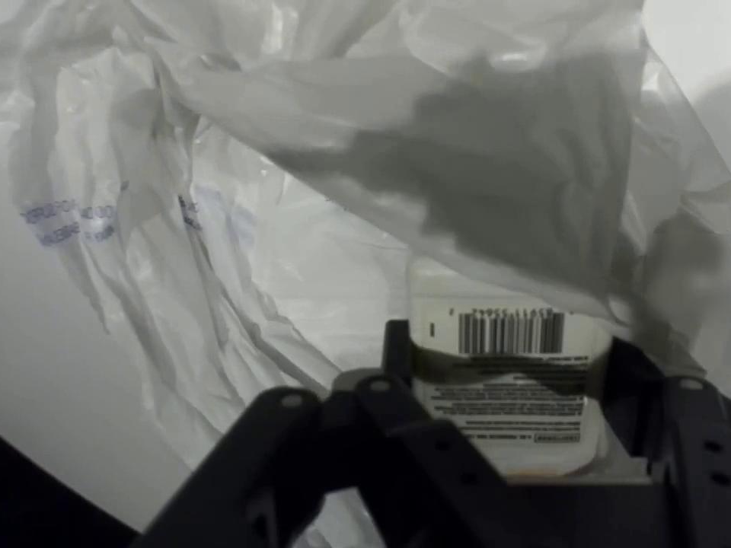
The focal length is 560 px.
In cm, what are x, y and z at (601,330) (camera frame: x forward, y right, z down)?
(13.8, 6.0, 1.4)

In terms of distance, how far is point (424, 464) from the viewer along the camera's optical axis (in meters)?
0.090

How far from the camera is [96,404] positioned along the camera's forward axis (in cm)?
48.8

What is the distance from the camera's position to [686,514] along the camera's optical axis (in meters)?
0.076

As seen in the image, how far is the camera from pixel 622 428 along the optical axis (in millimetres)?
138

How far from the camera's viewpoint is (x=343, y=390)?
12.8 centimetres

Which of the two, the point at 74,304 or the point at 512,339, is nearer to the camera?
the point at 512,339

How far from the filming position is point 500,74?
0.492 feet

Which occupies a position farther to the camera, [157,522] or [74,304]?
[74,304]

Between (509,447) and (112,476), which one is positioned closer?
(509,447)

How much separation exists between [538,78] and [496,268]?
0.176 feet

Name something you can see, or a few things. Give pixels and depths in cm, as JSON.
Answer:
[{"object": "white plastic bag", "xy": [428, 137], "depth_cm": 15.4}]

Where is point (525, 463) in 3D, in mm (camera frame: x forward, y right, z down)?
(154, 45, 53)

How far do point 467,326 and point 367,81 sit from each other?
7.3 cm

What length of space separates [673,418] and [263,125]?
0.419 feet

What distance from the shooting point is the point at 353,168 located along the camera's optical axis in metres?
0.161

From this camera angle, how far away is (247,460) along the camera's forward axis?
99mm

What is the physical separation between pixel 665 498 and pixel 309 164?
12.1cm
